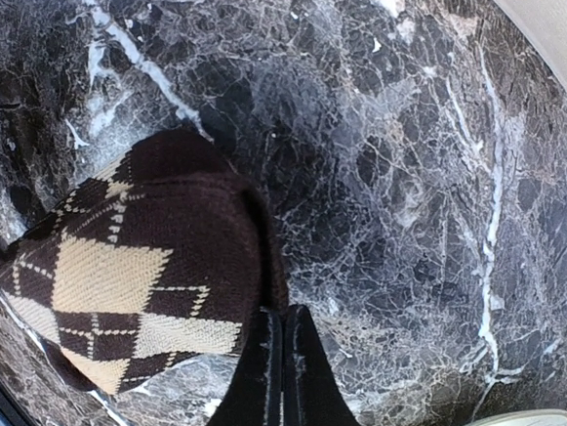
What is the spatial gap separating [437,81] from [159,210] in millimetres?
119

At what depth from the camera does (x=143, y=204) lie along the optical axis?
7.7cm

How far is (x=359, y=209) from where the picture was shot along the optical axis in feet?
0.451

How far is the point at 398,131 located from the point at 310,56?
0.047m

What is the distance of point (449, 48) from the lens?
120mm

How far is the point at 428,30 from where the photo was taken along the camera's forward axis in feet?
0.389

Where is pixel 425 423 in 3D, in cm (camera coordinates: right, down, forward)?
(9.0, 13.3, 16.9)

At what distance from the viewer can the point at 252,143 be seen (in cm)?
13.2

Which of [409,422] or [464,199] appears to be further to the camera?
[409,422]

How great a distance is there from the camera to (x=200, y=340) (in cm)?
10.5

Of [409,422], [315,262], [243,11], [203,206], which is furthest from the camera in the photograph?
[409,422]

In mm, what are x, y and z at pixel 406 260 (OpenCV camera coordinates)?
(55, 21, 143)

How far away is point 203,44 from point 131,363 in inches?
5.21

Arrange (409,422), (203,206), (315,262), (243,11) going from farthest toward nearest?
(409,422) → (315,262) → (243,11) → (203,206)

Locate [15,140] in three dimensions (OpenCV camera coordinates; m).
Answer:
(-0.138, -0.037, 0.131)

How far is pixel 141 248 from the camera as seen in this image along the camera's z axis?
83 mm

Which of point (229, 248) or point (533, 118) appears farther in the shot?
point (533, 118)

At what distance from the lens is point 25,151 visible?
132mm

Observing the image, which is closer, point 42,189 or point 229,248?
point 229,248

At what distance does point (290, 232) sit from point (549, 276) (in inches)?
5.92

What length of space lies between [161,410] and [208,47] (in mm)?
196

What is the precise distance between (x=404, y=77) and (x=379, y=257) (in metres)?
0.078

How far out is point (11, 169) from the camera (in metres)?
0.134
